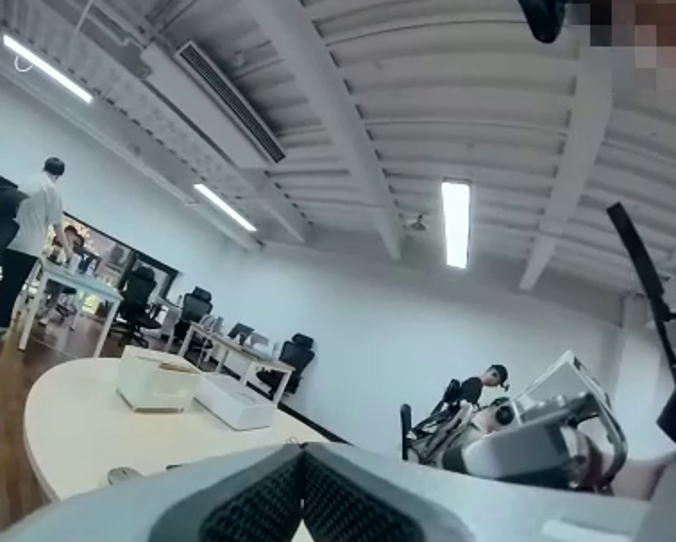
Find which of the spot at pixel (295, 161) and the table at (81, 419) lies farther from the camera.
the spot at pixel (295, 161)
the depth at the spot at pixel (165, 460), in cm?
around 37.8 cm
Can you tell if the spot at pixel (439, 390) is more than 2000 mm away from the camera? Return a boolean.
true
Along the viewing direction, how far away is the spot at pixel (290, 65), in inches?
around 63.6 in
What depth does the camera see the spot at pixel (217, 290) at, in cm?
around 515.5 cm
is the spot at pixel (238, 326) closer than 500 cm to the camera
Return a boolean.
true
